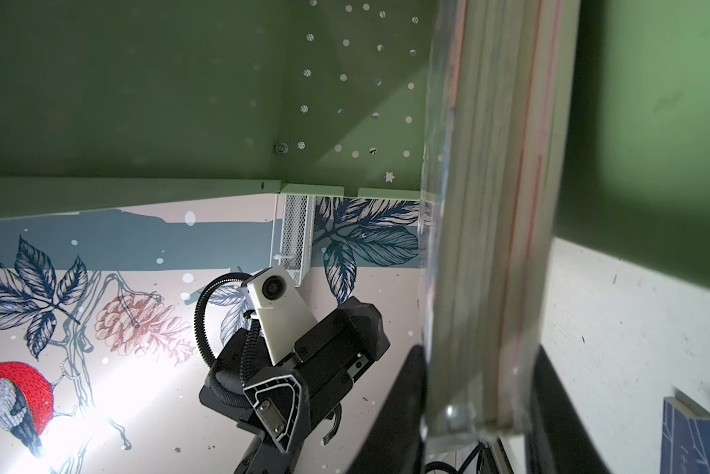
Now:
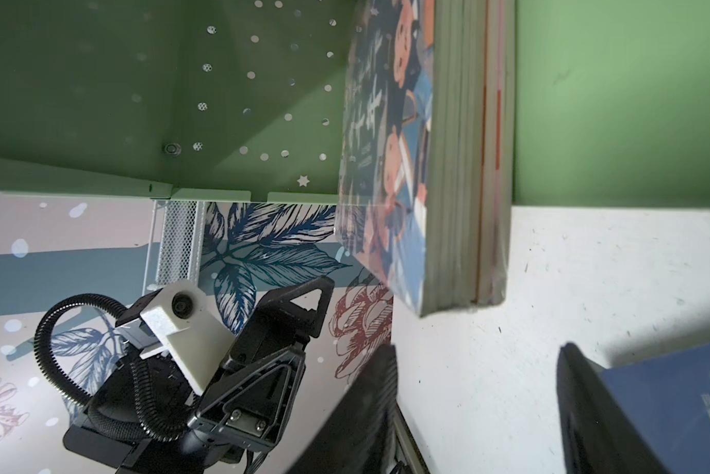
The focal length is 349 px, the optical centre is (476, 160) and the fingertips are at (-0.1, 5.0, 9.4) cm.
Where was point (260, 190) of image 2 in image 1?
[351, 186]
